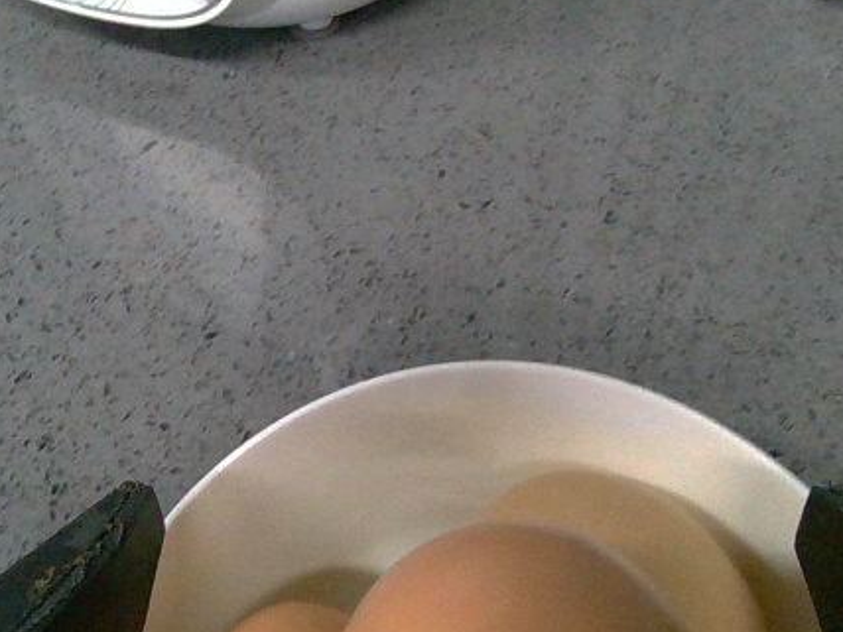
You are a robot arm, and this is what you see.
- What's the distance to the bowl at x=398, y=459 from the camera position?
[a] 137 millimetres
[b] 248 millimetres
- a
- How far apart sideways are the gripper tips and the bowl at x=398, y=459, and in what direction? Give it in mm.
- 9 millimetres left
